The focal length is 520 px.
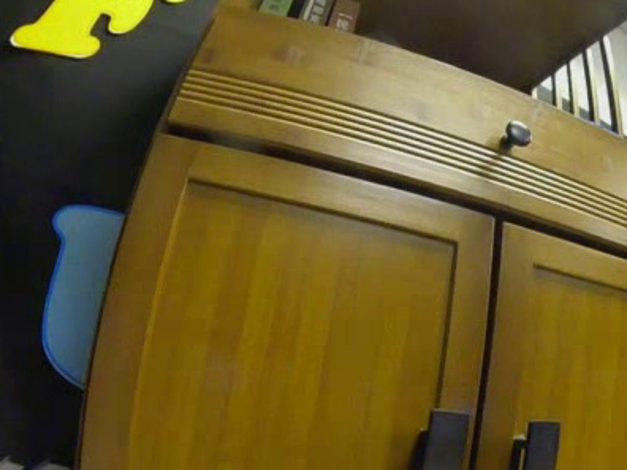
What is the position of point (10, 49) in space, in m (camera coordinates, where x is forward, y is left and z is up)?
(0.752, 0.563, 0.397)

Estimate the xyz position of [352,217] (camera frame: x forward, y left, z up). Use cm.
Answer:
(38.4, -2.9, 1.5)

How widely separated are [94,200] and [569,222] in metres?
0.668

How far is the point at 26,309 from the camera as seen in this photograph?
66.7 cm

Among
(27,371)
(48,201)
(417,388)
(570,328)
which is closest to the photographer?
(417,388)

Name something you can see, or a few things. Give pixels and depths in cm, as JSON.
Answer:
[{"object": "shoe cabinet", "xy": [383, 345], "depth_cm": 36.0}, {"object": "drawer knob", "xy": [516, 133], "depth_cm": 42.4}]

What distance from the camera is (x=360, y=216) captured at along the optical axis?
0.383 meters

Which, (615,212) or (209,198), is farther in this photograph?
(615,212)

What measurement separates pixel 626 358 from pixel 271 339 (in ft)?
1.127

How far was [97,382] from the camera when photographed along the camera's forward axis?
0.970 ft

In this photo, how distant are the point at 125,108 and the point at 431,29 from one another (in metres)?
0.584

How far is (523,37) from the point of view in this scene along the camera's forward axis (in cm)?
85.2

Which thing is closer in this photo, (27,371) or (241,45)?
(241,45)

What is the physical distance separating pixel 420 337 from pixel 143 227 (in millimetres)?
223

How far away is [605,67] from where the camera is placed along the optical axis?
75.6cm

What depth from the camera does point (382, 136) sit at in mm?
410

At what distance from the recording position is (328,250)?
37.3 centimetres

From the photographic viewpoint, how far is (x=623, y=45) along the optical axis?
5.877 ft
